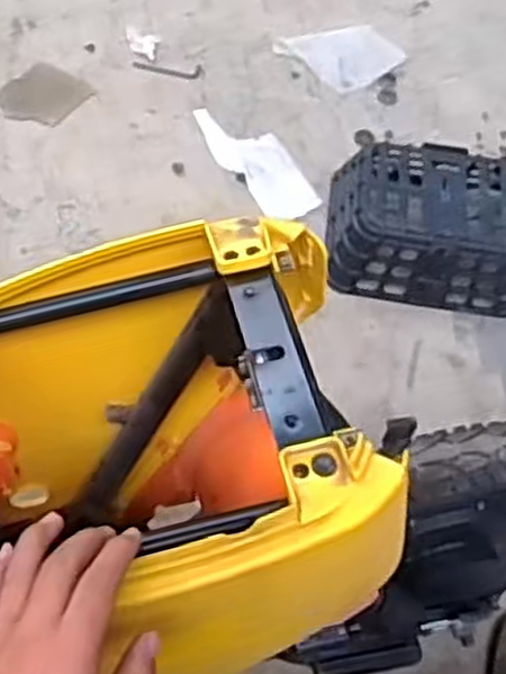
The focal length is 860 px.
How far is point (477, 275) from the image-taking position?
131.7 cm

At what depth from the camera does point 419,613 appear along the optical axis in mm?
827

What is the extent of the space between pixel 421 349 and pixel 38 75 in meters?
0.84

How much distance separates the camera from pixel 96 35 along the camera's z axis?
161.1 centimetres

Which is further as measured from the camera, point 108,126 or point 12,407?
point 108,126

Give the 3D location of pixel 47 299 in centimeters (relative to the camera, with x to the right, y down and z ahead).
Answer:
(-15.5, -2.8, 63.5)

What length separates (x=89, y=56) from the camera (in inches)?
62.04

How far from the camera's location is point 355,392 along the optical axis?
3.995ft

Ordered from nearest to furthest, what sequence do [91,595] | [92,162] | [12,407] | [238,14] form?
[91,595]
[12,407]
[92,162]
[238,14]

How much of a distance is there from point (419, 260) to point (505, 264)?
129 millimetres

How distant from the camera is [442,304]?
1.34m

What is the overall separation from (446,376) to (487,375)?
0.200 ft

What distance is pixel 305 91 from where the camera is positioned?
1598 mm

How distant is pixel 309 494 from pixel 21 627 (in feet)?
0.60

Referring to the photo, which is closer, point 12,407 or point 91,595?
point 91,595

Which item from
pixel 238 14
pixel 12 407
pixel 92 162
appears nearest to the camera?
pixel 12 407

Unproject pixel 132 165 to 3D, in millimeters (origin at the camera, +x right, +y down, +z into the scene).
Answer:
(-205, -287, 1440)

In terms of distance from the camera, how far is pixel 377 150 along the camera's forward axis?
137.0 centimetres

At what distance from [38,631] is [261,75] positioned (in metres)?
1.34

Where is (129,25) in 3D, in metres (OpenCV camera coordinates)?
(-0.237, -0.594, 1.640)

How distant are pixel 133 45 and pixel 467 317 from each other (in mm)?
797

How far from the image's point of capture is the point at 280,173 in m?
1.48
